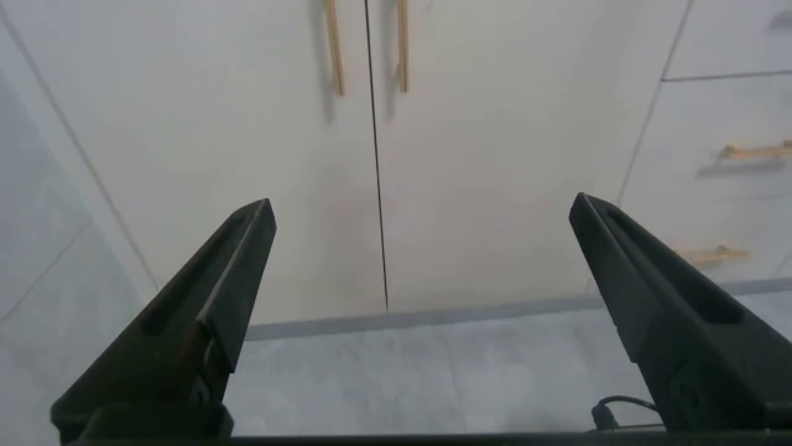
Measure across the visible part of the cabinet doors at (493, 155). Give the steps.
Real size ≈ 41.0 cm
Edges: (380, 155), (632, 155)
Size in pixels = 632 - 380 = 252 px
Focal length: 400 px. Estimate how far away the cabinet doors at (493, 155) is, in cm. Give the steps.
Distance from the camera = focal length · real size / size in pixels = 400 · 41.0 / 252 = 65.1 cm
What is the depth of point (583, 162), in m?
0.645
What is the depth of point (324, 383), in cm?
84.1
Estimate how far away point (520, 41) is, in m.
0.515
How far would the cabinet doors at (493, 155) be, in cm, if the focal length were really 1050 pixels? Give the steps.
Distance from the camera = focal length · real size / size in pixels = 1050 · 41.0 / 252 = 170.8 cm
